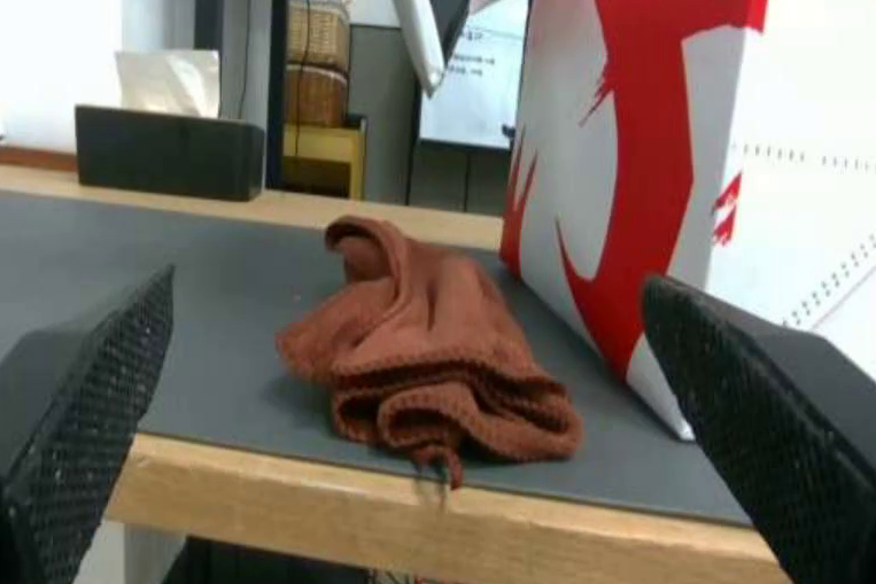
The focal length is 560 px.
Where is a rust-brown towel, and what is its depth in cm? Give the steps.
Pixel: (419, 350)
Opposite edges: (400, 451), (482, 271)
Apparent span = √((482 - 400)² + (451 - 271)²) = 198 px
True span ≈ 9.8 cm
Depth = focal length × true span / apparent span = 560 × 9.8 / 198 = 27.7 cm
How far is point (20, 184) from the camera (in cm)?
72.5
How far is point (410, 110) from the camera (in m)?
2.65
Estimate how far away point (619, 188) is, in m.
0.35
